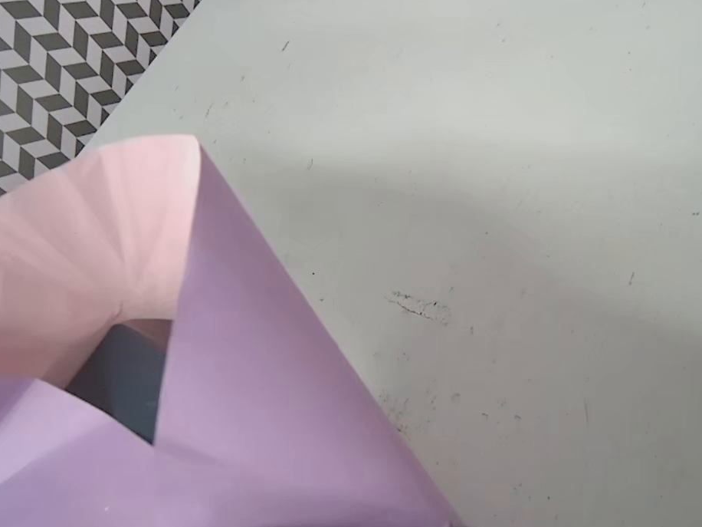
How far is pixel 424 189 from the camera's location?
1.052 feet

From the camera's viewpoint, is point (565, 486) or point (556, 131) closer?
point (565, 486)

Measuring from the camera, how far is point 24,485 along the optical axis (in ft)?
0.379

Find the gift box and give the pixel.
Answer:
(122,382)

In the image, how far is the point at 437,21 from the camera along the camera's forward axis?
416mm

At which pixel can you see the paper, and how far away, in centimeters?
(110,512), 11.0 centimeters

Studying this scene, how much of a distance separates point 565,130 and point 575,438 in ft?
0.542

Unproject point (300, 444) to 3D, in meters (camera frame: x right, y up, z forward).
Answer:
(-0.009, -0.030, 0.090)

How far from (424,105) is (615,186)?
0.147m

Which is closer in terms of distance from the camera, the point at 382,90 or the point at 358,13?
the point at 382,90

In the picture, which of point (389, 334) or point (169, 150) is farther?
point (389, 334)

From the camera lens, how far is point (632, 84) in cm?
29.3

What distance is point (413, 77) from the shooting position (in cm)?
39.0

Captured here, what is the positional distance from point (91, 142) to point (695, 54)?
590mm

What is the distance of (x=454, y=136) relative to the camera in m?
0.335

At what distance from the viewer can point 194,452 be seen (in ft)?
0.302

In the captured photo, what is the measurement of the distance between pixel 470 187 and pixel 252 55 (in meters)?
0.334

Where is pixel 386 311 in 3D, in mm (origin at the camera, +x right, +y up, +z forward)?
(20, -26, 282)

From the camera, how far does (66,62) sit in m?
0.625
